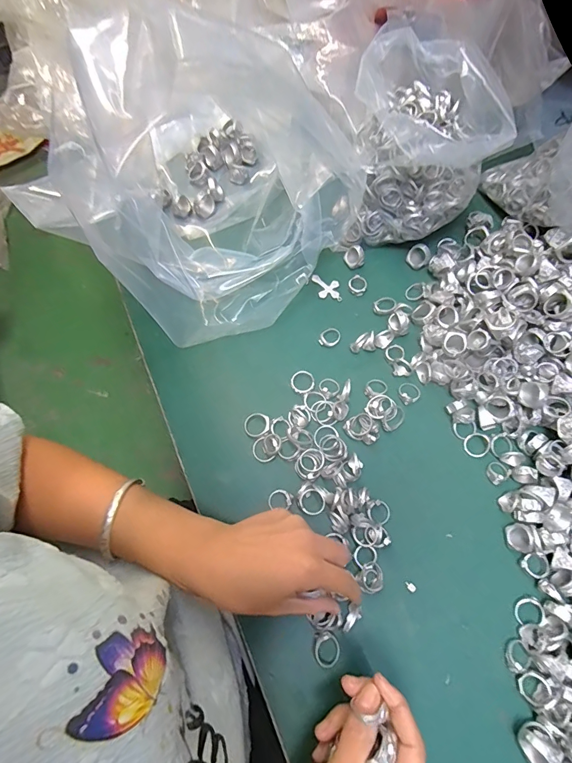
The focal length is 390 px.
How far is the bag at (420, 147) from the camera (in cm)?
42.4
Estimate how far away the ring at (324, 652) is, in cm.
32.0
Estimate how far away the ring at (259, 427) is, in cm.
39.0
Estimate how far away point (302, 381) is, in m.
0.407
